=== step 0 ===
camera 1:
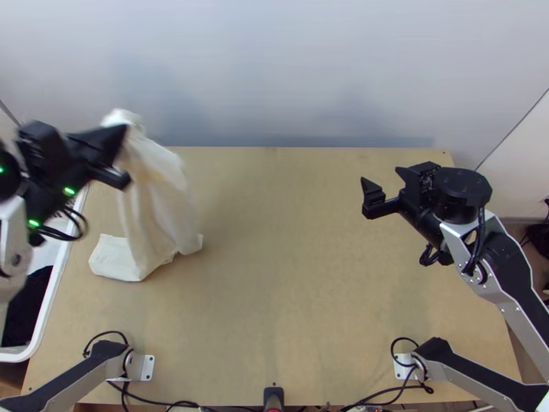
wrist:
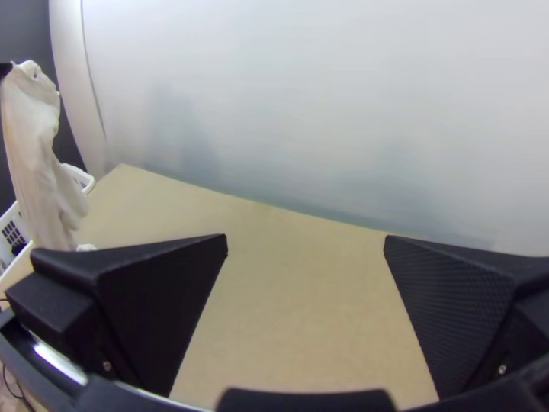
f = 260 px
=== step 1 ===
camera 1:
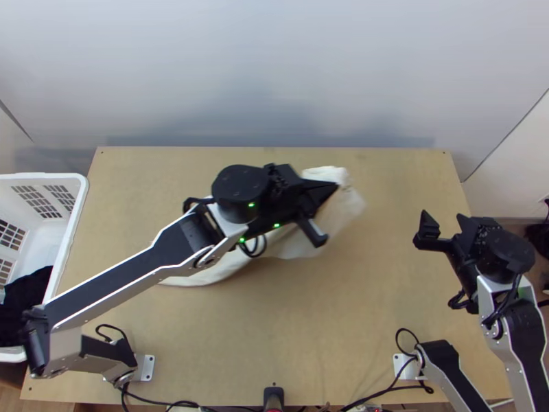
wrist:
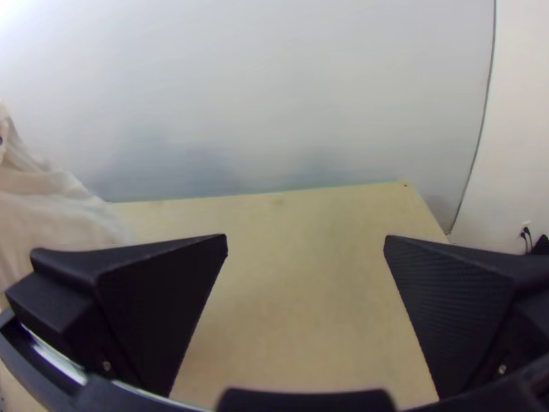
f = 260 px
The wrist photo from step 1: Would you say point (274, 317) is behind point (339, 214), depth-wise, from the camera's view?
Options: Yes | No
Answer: No
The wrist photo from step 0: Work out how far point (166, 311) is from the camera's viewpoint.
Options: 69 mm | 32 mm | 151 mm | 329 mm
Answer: 69 mm
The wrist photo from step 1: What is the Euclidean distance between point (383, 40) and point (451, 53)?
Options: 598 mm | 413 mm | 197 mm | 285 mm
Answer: 197 mm
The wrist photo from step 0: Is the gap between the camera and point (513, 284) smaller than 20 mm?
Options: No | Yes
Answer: No
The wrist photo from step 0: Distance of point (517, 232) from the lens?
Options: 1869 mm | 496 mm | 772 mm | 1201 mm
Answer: 496 mm
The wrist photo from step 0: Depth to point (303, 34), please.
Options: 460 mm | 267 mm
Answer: 460 mm
